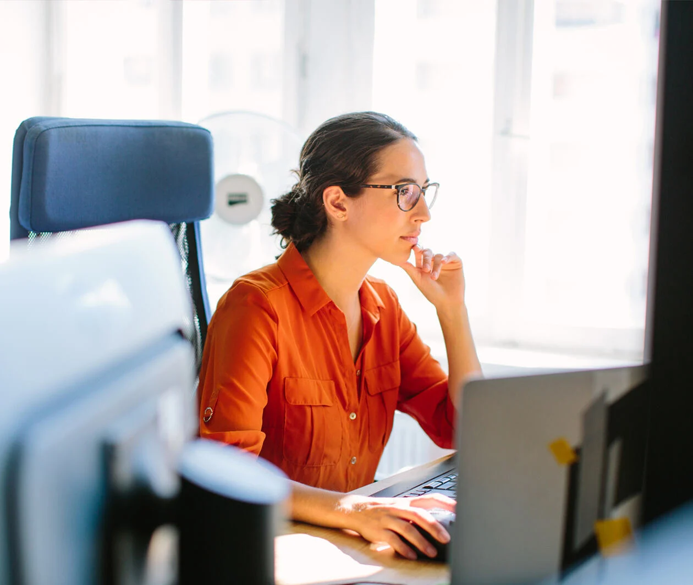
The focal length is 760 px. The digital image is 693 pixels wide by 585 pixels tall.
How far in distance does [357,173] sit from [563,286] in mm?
1188

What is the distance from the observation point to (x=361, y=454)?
5.22ft

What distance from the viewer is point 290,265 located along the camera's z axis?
5.25 ft

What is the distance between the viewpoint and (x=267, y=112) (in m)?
2.99

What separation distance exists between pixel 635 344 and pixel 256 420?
1522 mm

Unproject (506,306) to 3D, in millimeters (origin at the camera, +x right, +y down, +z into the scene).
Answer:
(557, 49, 2648)

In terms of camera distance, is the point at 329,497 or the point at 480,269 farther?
the point at 480,269

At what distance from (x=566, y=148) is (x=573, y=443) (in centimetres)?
204

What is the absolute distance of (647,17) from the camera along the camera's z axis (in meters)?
2.31

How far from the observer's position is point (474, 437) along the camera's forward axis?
60 cm

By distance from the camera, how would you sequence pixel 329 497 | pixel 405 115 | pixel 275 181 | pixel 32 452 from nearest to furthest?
pixel 32 452, pixel 329 497, pixel 275 181, pixel 405 115

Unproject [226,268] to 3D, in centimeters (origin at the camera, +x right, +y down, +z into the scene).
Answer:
(-37, -7, 232)

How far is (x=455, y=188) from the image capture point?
266 centimetres

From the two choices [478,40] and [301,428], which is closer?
[301,428]

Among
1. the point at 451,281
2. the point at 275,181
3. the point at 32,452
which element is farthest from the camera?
the point at 275,181

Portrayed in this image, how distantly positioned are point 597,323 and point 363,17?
137 cm

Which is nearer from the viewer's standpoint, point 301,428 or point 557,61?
point 301,428

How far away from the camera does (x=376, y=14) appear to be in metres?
2.75

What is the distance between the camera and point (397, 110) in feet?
9.00

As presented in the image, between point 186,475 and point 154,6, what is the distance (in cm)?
316

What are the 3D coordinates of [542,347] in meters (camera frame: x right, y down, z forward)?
(0.67, 0.19, 2.61)

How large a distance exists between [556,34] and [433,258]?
1121mm

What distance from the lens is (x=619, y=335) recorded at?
8.07 ft
